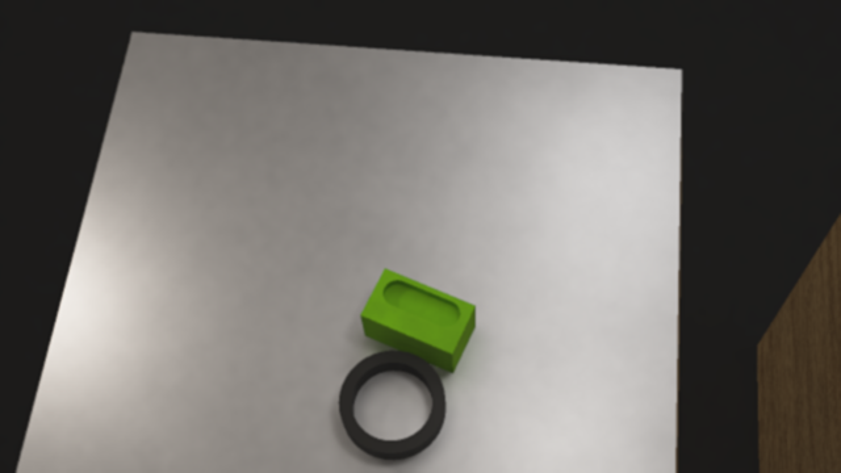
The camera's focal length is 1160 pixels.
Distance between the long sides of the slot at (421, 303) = 0.027 meters
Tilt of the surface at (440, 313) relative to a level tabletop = 0 deg
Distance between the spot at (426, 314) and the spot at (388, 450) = 0.132 meters
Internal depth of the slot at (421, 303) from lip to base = 0.011 meters
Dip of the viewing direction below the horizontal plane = 64 deg
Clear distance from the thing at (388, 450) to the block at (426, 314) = 0.005 meters
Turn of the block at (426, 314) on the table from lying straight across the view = 25 deg
